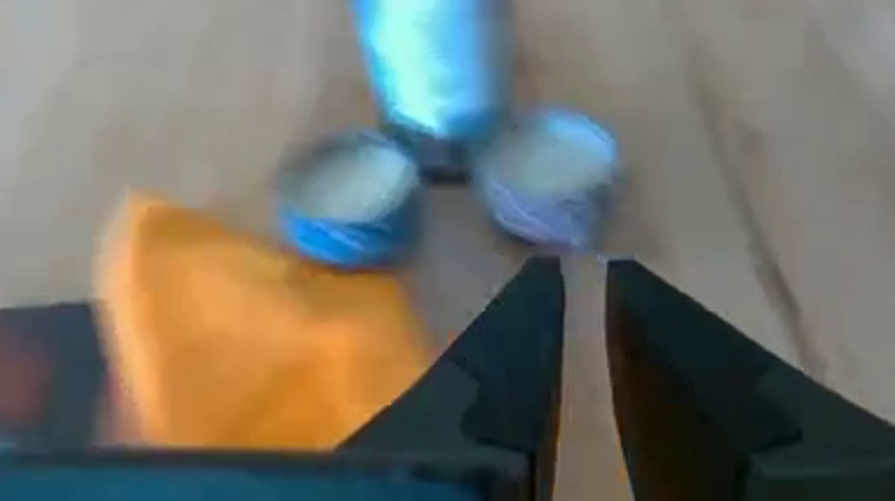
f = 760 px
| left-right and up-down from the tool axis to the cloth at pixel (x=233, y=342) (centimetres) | left: 12 / down: 11 |
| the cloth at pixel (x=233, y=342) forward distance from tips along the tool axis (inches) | 6 |
